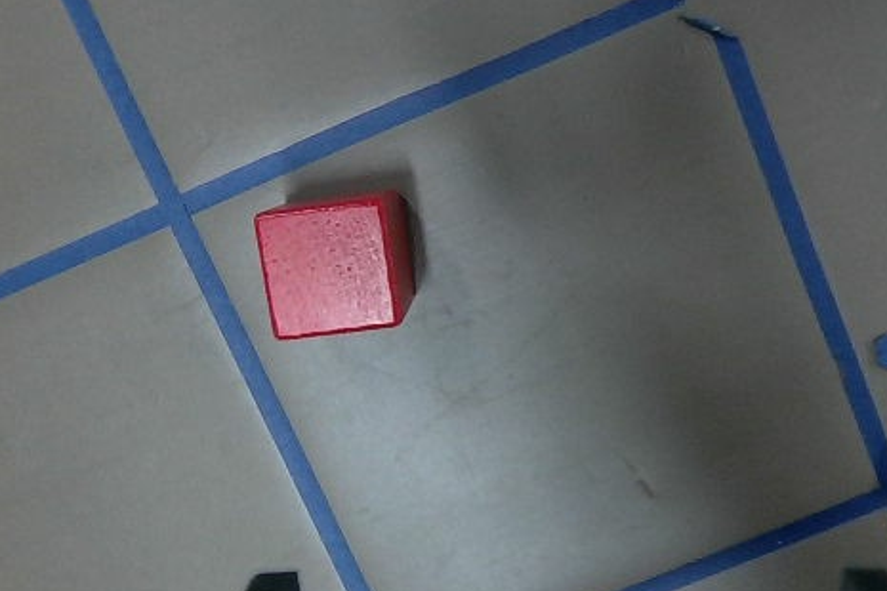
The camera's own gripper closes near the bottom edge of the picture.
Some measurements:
**up or down, end-effector frame, gripper line to the red block, how far
(Unit: centimeters)**
Up: 4.3 centimetres

**how far forward must the claw go to be level with the red block
(Unit: centimeters)**
17.3 centimetres

**Test item: indicate whether the red block is located left or right of the gripper.**
Left

